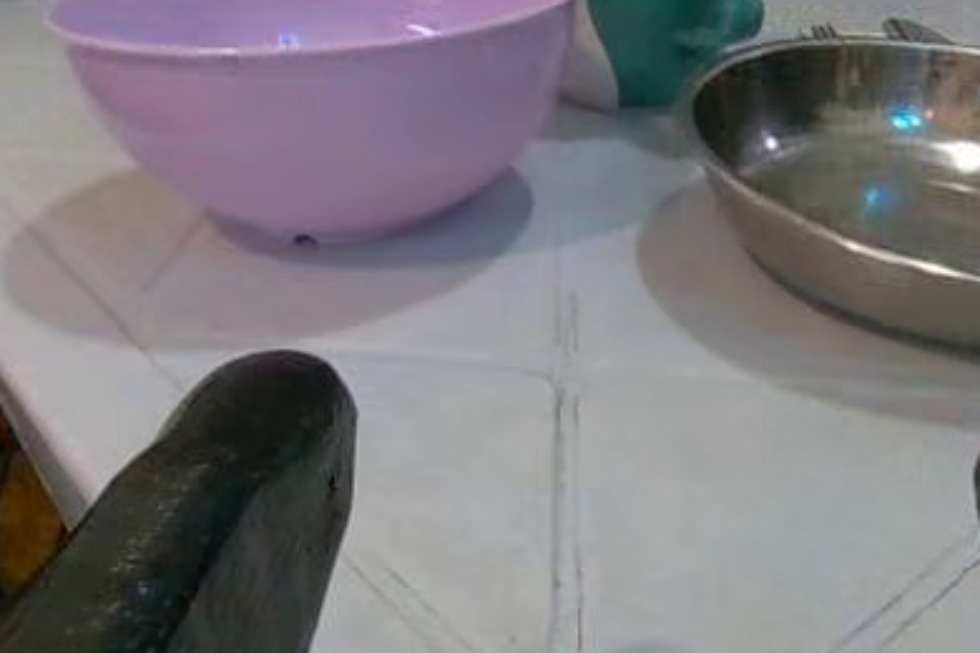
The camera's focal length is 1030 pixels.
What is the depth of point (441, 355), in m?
0.245
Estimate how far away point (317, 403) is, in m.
0.091
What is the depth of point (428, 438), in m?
0.216
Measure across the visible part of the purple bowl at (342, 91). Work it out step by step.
Actual size ≈ 12.0 cm
Edges: (86, 91), (556, 91)
Size in pixels = 556 - 86 = 470 px
